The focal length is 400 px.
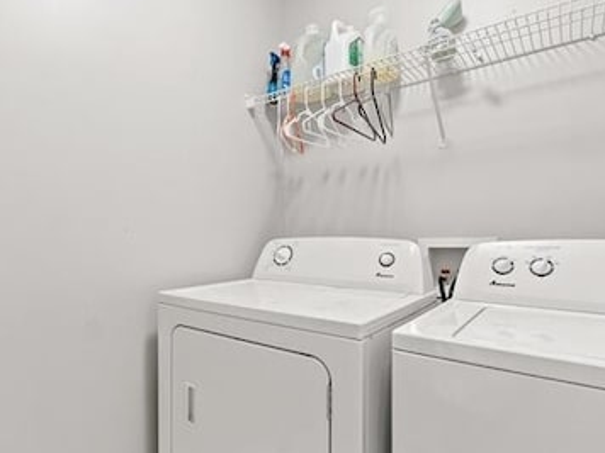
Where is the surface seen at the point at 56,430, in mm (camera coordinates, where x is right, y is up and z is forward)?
(-790, -654, 1137)

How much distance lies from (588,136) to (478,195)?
0.37m

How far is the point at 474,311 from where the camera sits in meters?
1.20

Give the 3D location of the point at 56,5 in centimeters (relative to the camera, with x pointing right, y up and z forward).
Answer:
(-79, 70, 122)

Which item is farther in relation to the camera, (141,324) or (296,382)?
(141,324)

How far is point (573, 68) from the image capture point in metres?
1.55

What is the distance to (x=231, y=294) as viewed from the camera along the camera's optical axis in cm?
140

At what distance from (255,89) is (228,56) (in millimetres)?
227

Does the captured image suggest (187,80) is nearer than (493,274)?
No

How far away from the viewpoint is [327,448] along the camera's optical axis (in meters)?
0.99

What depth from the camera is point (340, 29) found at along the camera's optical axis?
1858 millimetres

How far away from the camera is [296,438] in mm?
1038

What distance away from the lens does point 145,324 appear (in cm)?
143

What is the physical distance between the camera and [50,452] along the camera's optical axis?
1.11 m

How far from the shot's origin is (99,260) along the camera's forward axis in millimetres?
1285

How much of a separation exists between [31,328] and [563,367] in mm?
1316

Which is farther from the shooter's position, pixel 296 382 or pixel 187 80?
pixel 187 80

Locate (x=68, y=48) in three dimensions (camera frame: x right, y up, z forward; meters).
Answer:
(-0.77, 0.58, 1.24)

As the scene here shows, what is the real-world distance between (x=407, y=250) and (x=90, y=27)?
1.33 metres

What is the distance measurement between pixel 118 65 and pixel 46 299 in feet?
2.80

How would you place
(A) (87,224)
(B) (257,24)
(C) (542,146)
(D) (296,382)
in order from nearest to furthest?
1. (D) (296,382)
2. (A) (87,224)
3. (C) (542,146)
4. (B) (257,24)

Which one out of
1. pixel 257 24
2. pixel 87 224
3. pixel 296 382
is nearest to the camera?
pixel 296 382

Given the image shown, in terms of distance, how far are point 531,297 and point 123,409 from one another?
4.53 feet
